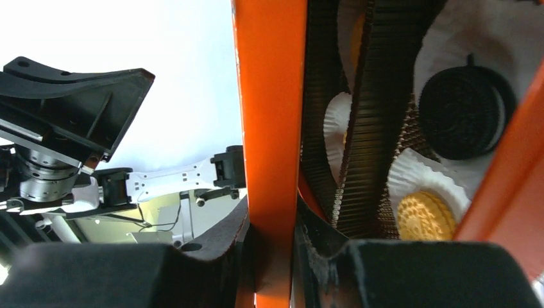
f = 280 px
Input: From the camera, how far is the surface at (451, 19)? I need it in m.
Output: The depth is 0.148 meters.
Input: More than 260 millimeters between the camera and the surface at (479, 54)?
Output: no
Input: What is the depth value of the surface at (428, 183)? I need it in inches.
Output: The depth is 7.3 inches.
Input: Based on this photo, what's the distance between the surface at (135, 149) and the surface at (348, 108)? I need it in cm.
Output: 77.9 centimeters
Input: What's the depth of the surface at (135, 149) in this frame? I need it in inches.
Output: Its depth is about 33.9 inches.
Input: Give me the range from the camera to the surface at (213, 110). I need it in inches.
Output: The depth is 33.1 inches.
